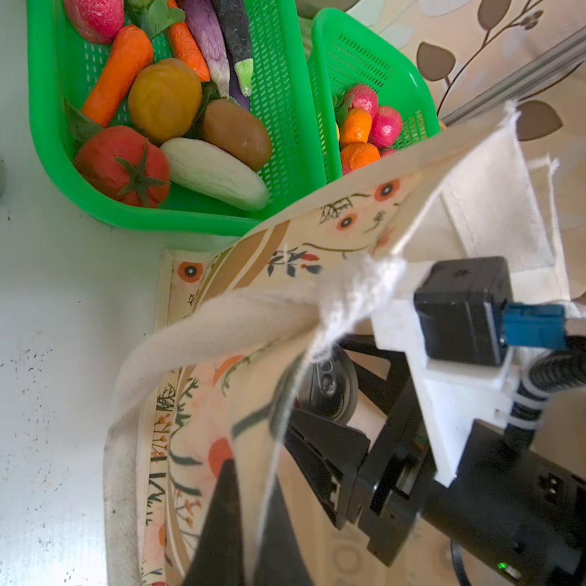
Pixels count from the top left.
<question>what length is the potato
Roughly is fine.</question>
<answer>At its longest, the potato measures roughly 8 cm.</answer>
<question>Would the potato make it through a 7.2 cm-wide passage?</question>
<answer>Yes</answer>
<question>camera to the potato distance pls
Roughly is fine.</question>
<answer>The potato sits 35 cm from the camera.</answer>
